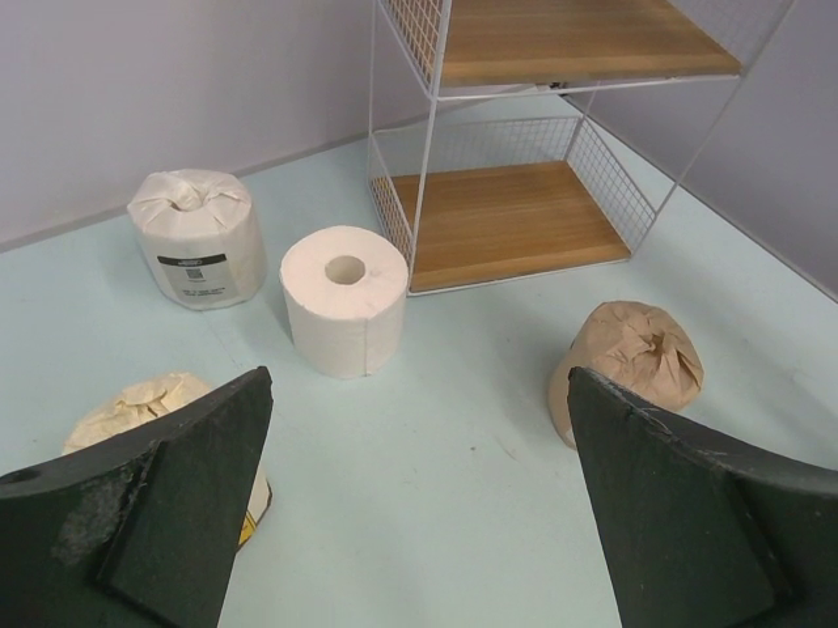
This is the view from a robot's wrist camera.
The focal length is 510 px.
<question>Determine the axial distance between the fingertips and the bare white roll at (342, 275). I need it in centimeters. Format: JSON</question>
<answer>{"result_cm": 25.2}</answer>
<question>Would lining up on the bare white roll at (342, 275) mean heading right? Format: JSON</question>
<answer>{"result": false}</answer>
